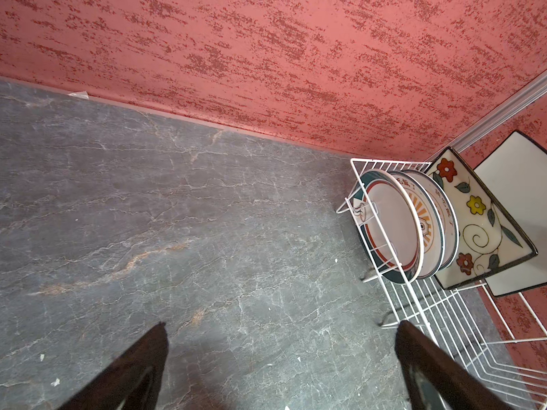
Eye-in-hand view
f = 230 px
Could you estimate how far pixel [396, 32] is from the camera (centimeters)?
Roughly 40.4 cm from the viewpoint.
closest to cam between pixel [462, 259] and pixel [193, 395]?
Going with pixel [193, 395].
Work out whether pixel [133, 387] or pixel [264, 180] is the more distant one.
Pixel [264, 180] is the more distant one.
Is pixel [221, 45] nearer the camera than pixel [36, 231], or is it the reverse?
Pixel [36, 231] is closer to the camera.
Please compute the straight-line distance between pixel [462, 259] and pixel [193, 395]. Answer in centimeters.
Looks like 50.1 cm.
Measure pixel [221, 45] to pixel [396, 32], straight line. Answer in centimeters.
Just about 31.0 cm.
